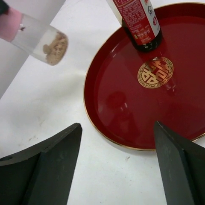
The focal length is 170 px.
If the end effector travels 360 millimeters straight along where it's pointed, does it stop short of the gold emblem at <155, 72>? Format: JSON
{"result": false}
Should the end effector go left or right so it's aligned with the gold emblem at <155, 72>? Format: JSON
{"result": "right"}
